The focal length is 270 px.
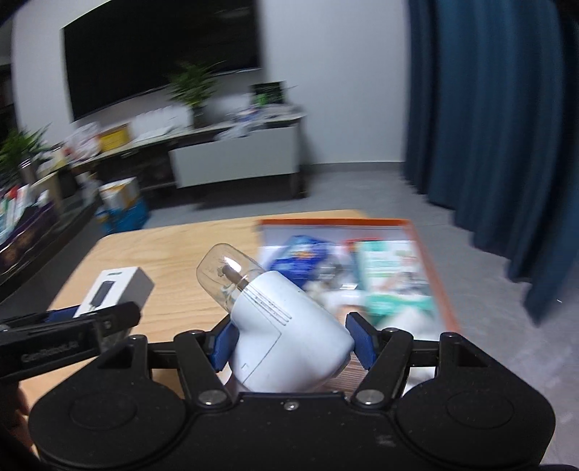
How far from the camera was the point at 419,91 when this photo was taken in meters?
1.23

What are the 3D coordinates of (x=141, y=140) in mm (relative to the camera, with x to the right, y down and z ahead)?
(-897, -691, 1339)

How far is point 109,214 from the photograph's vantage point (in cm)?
74.7

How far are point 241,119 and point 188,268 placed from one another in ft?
3.75

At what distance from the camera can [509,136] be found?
2.286 ft

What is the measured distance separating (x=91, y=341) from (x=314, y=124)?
1.73 m

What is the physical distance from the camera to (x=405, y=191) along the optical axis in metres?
1.51

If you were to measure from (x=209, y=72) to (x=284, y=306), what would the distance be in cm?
154.1

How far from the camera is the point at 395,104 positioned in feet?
4.82

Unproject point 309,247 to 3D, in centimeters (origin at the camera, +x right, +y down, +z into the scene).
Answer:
(2.5, -1.1, 36.1)

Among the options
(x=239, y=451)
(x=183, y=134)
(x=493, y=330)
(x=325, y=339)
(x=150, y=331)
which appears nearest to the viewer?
(x=239, y=451)

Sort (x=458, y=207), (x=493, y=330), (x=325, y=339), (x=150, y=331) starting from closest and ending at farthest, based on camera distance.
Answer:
(x=325, y=339), (x=150, y=331), (x=493, y=330), (x=458, y=207)

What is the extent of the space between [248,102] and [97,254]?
138.7 centimetres

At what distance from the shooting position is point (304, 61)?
131.3 centimetres

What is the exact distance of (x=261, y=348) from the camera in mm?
108

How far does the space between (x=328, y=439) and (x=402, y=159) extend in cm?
197.7

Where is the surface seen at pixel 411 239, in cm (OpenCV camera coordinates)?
(17.0, -2.3, 35.4)

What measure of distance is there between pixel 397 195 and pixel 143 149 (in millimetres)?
1464

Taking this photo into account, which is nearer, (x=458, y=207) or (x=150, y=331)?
(x=150, y=331)

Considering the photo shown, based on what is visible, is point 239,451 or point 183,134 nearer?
point 239,451

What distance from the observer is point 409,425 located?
44mm

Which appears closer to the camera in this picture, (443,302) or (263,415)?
(263,415)

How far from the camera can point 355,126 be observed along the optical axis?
158.1cm
